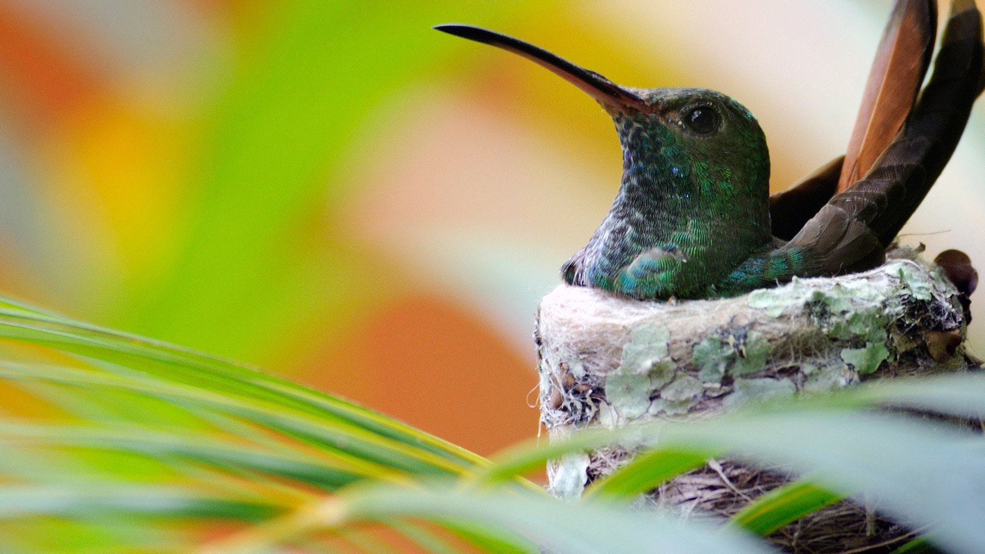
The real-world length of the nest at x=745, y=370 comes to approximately 4 centimetres.
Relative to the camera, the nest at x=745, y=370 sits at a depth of 10 centimetres.
